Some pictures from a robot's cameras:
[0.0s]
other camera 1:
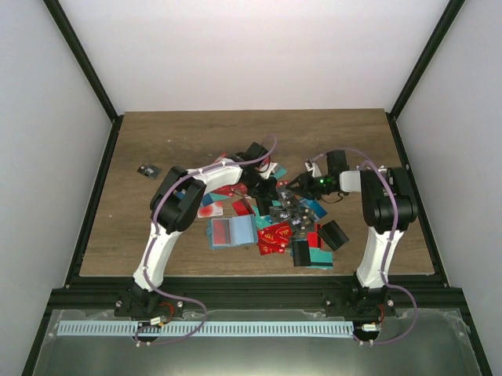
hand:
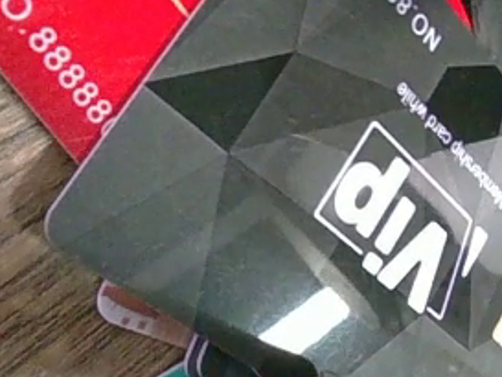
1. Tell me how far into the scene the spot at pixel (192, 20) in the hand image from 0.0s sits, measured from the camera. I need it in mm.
78mm.
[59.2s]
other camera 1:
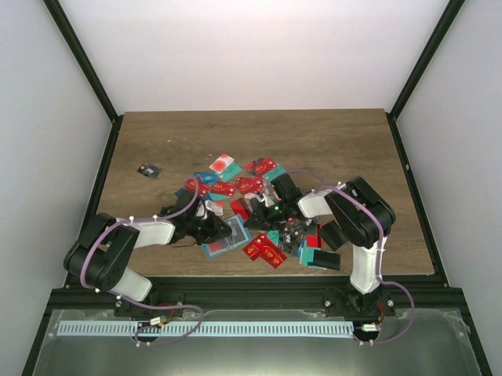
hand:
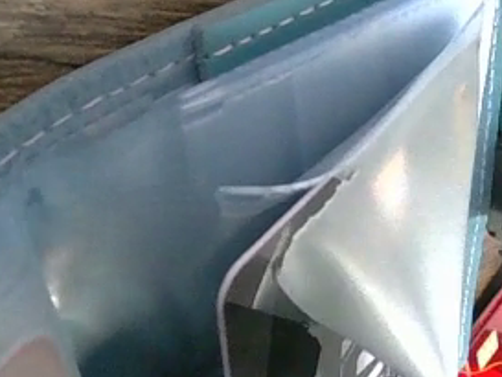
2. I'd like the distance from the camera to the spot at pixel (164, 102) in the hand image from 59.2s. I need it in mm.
72mm.
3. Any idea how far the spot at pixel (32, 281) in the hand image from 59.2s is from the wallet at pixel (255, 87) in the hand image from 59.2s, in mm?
30mm.
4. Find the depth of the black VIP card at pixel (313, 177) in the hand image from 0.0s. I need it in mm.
88mm.
